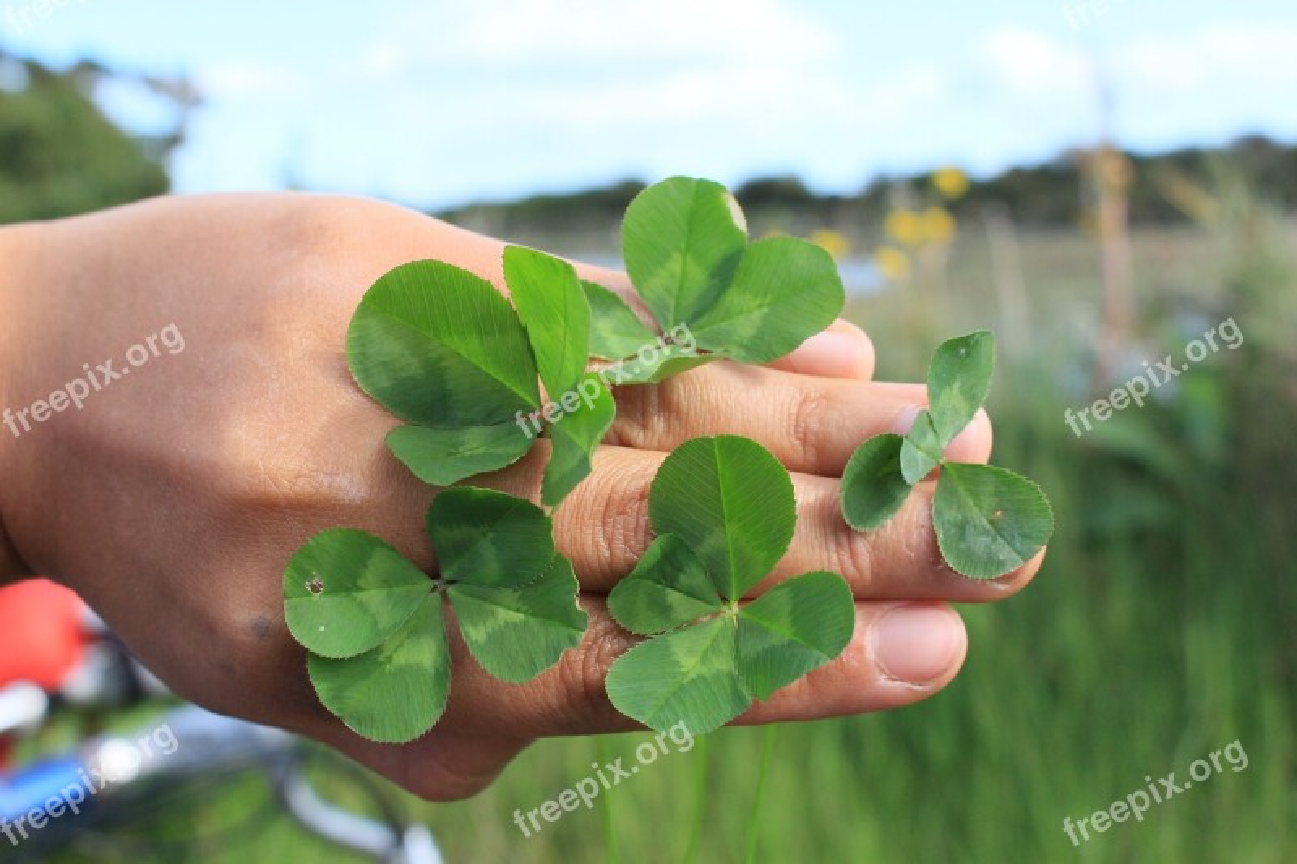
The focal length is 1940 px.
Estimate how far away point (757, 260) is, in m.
0.261
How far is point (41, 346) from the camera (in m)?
0.288
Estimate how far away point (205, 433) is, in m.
0.261
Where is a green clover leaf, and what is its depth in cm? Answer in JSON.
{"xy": [407, 610], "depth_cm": 24.4}
